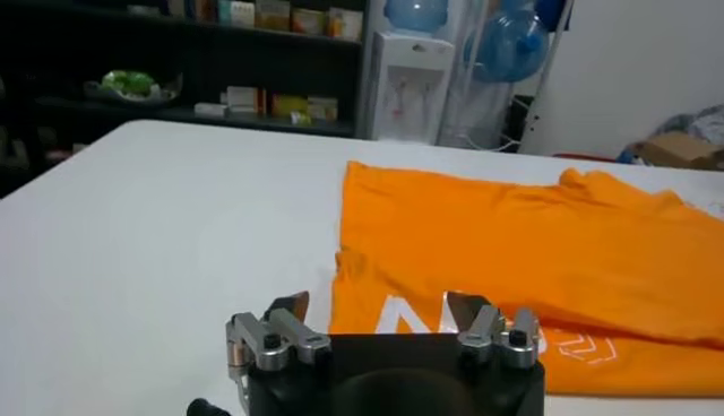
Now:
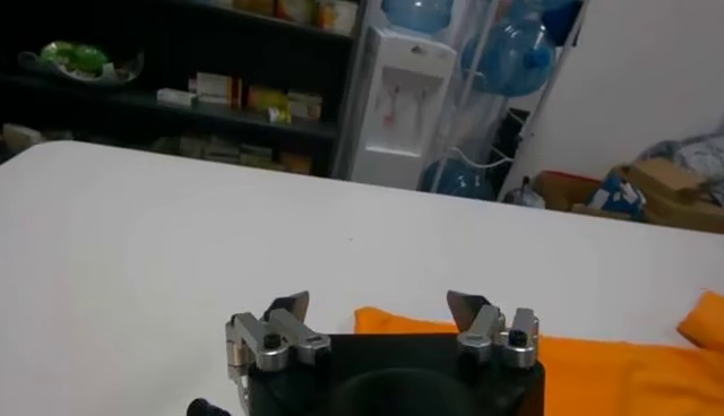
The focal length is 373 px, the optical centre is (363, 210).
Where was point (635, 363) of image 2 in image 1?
[539, 230]
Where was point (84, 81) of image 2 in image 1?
[136, 102]
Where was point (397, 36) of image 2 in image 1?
[399, 37]
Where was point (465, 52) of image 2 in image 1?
[466, 47]
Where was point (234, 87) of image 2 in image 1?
[259, 97]
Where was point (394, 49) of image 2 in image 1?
[396, 48]
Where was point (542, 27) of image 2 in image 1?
[535, 18]
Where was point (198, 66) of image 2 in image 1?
[229, 81]
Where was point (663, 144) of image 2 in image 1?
[676, 118]
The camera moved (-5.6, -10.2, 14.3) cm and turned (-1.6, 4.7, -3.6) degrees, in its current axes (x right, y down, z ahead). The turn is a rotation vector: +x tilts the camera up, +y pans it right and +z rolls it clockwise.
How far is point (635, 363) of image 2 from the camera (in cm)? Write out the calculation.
Same point in image 1: (539, 230)
Lens distortion: small
Without the rotation = (539, 230) rotated by (1.6, -4.7, 3.6) degrees = (501, 229)
Shift in x = 501 - 635 = -134 px
Pixels from centre = 501 - 363 = 138 px
Depth = (focal length × move right - pixels from centre × move ahead) / shift = (373 × (-5.6) - 138 × 14.3) / (-134) = (-2088.8 - 1973.4) / (-134) = -4062.2 / (-134) = 30.3 cm
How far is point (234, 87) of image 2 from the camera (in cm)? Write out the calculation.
Same point in image 1: (259, 97)
Lens distortion: small
Without the rotation = (259, 97) rotated by (1.6, -4.7, 3.6) degrees = (232, 75)
Shift in y = 75 - 87 = -12 px
Pixels from centre = 75 - 210 = -135 px
Depth = (focal length × move down - pixels from centre × move ahead) / shift = (373 × (-10.2) - (-135) × 14.3) / (-12) = (-3804.6 - (-1930.5)) / (-12) = -1874.1 / (-12) = 156.2 cm
